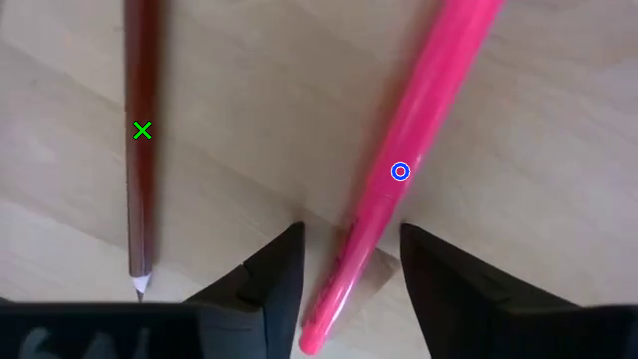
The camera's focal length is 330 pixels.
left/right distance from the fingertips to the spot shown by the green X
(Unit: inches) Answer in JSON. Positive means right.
{"right_in": -2.4}
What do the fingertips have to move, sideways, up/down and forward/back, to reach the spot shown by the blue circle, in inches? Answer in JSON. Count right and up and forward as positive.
{"right_in": 0.4, "up_in": 1.1, "forward_in": -0.6}
